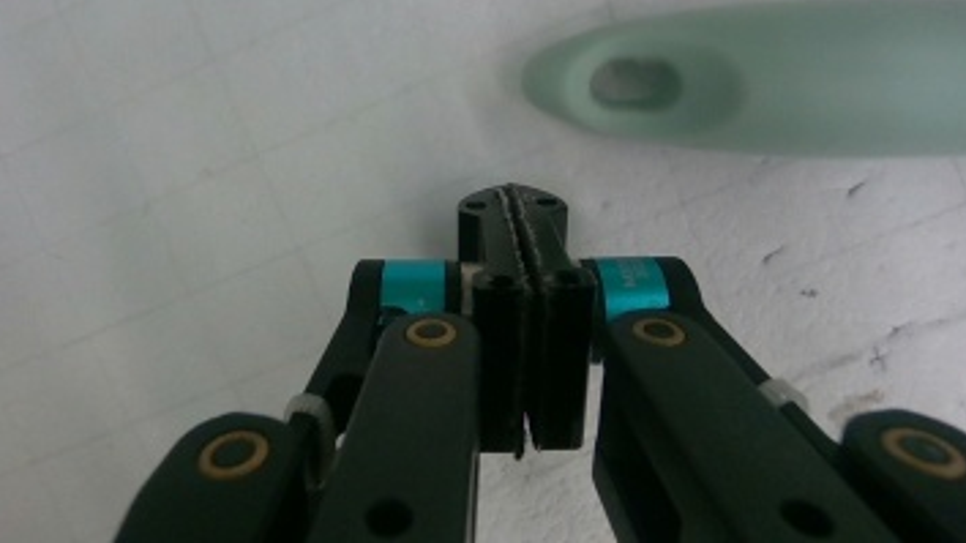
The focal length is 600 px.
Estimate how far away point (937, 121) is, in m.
0.104
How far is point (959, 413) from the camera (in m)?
0.110
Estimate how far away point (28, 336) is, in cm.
11.8
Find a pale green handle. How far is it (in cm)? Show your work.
Position in the image: (844, 75)
Endpoints: (773, 6), (773, 151)
Span in the image = 151 − 6 = 145 px
Real span ≈ 2.5 cm
Distance from the camera = focal length × real span / span in the image = 600 × 2.5 / 145 = 10.3 cm
